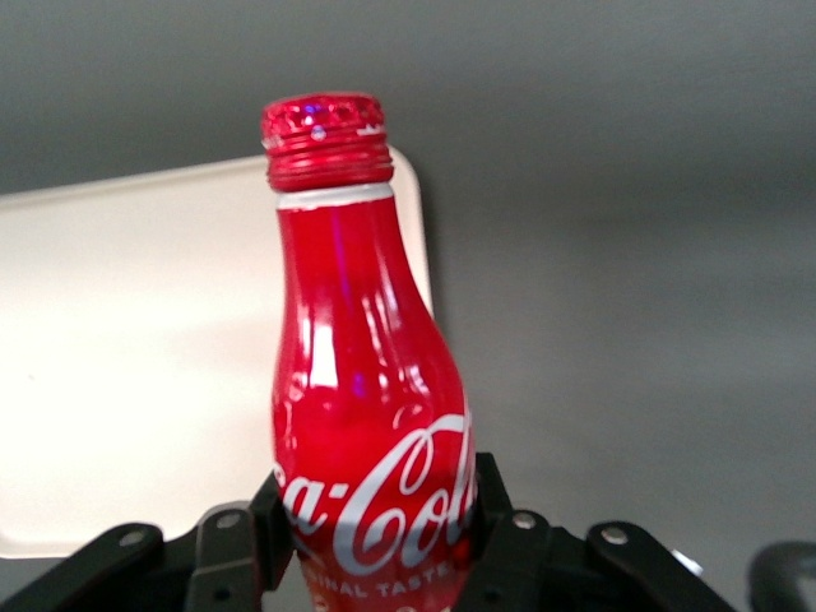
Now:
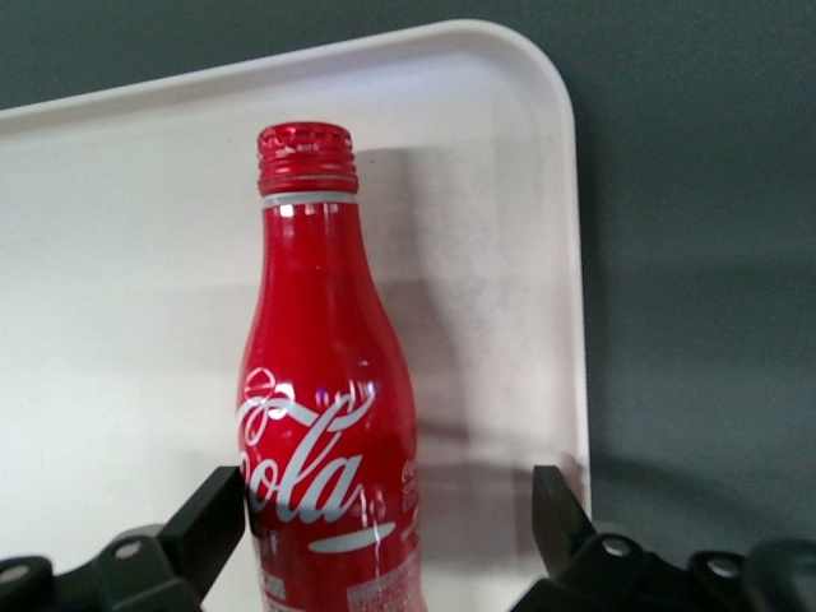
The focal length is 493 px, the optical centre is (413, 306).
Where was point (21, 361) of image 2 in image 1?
[106, 331]
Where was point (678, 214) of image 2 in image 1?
[472, 233]
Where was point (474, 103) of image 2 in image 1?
hidden
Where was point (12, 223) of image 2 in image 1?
[99, 246]
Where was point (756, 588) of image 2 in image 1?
on the gripper
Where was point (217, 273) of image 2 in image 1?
[233, 271]
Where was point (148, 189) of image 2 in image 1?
[189, 224]
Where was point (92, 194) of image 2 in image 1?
[153, 228]
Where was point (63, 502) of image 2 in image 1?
[137, 416]
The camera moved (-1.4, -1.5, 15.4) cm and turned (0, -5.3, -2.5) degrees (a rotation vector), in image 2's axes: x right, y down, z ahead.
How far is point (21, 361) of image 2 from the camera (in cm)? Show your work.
Match in image 1: (106, 331)
Lens distortion: small
Without the rotation = (106, 331) rotated by (0, 5.3, 2.5) degrees = (165, 318)
Shift in x = 165 − 21 = 144 px
Pixels from centre = 165 − 413 = -248 px
Depth = (focal length × move right − pixels from centre × move ahead) ÷ shift = (493 × (-1.4) − (-248) × 15.4) ÷ 144 = (-690.2 − (-3819.2)) ÷ 144 = 3129 ÷ 144 = 21.7 cm
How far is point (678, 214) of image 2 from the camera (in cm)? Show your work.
Match in image 1: (472, 233)
Lens distortion: small
Without the rotation = (472, 233) rotated by (0, 5.3, 2.5) degrees = (522, 236)
Shift in x = 522 − 678 = -156 px
Pixels from centre = 522 − 413 = 109 px
Depth = (focal length × move right − pixels from centre × move ahead) ÷ shift = (493 × (-1.4) − 109 × 15.4) ÷ (-156) = (-690.2 − 1678.6) ÷ (-156) = -2368.8 ÷ (-156) = 15.2 cm
